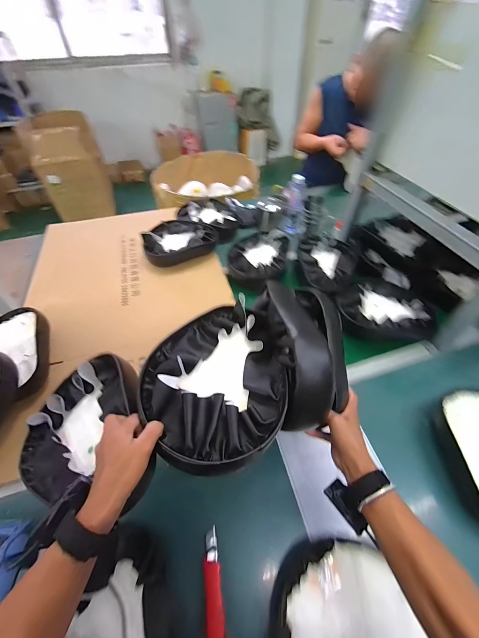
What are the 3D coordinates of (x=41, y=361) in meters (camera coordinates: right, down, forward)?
(-0.509, 0.110, 0.695)

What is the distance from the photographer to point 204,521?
22.43 inches

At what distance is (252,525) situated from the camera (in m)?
0.56

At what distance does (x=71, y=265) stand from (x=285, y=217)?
0.89 metres

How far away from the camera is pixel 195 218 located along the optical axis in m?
1.16

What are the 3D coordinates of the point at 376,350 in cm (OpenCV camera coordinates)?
(40.1, 9.4, 79.2)

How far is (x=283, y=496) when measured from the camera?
57.6 cm

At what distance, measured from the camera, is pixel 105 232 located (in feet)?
3.74

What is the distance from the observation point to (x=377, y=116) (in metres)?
0.84

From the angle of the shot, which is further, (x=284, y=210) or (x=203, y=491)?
(x=284, y=210)

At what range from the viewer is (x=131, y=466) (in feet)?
1.02

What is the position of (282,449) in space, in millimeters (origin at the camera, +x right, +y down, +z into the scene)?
(97, 297, 612)

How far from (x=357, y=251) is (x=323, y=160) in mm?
810

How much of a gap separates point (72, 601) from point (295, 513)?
1.345 ft

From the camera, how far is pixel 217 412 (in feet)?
1.25

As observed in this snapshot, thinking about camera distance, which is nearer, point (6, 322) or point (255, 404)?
point (255, 404)

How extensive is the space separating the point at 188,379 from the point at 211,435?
0.308ft

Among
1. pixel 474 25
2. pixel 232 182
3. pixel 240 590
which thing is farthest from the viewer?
pixel 232 182

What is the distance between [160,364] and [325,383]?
250 mm

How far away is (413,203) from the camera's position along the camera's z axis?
83.3 cm

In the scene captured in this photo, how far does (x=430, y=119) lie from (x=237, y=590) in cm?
120.9

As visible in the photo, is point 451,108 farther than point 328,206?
No

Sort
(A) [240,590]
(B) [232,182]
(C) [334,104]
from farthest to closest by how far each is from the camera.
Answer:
(B) [232,182]
(C) [334,104]
(A) [240,590]
